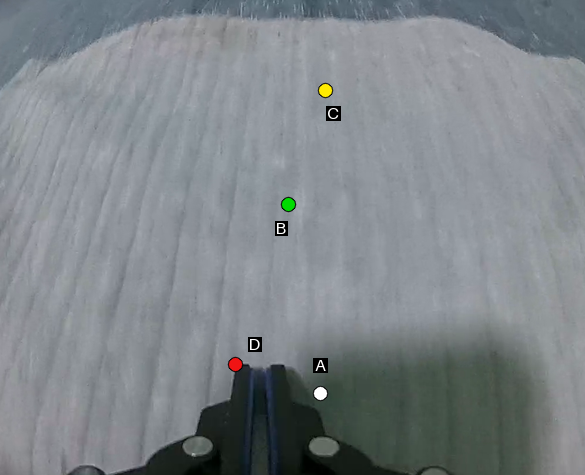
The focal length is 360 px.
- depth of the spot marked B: 13 cm
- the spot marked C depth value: 16 cm
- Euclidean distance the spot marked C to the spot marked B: 7 cm
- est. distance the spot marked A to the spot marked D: 3 cm
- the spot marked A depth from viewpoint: 11 cm
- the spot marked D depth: 11 cm
